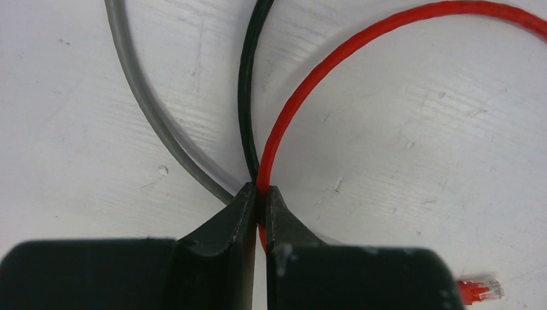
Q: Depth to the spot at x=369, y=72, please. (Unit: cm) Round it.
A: 14 cm
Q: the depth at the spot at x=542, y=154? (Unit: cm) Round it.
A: 16 cm
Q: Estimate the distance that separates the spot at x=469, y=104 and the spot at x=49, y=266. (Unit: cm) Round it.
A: 18 cm
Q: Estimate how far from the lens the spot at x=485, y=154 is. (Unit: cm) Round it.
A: 16 cm
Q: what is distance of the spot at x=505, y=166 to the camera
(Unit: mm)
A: 161 mm
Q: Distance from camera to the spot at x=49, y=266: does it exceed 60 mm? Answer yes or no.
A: no
